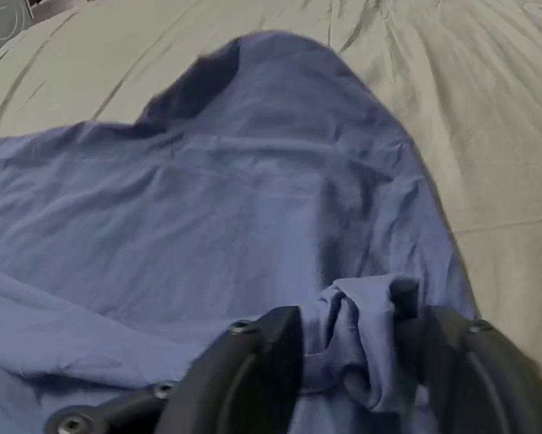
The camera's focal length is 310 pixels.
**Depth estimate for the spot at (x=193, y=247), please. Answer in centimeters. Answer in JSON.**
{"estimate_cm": 19.9}

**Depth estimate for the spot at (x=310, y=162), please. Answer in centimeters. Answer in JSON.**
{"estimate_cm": 21.1}

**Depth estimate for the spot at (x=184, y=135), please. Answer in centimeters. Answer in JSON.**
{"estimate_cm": 24.8}

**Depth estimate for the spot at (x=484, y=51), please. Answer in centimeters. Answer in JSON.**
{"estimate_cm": 27.2}

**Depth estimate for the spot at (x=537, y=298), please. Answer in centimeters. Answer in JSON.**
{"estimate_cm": 13.1}

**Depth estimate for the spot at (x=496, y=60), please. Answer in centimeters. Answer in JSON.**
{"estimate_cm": 25.8}

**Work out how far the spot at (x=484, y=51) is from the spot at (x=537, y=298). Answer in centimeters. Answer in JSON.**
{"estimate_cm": 31.3}

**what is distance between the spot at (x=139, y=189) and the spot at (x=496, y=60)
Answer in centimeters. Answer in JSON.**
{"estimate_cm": 39.9}

